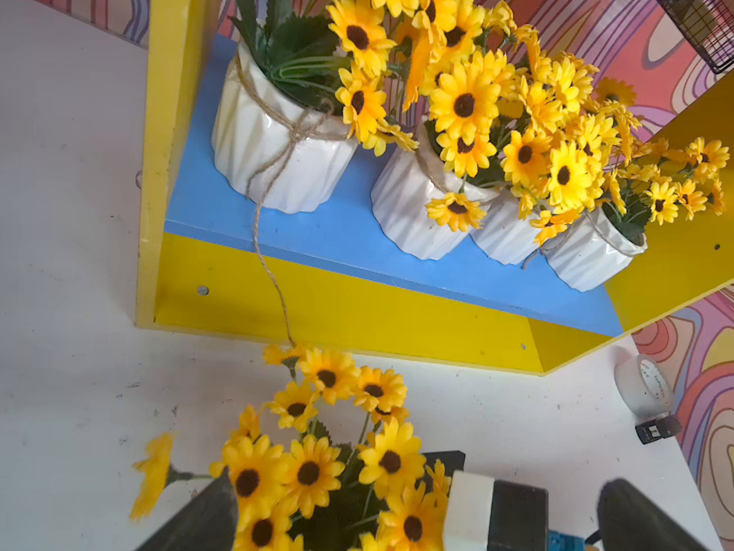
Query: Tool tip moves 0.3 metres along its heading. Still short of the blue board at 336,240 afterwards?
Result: No.
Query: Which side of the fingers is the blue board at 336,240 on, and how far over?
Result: Left: 0.060 metres.
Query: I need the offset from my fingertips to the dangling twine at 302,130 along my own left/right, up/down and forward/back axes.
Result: Left: 0.066 metres; up: 0.064 metres; forward: 0.173 metres.
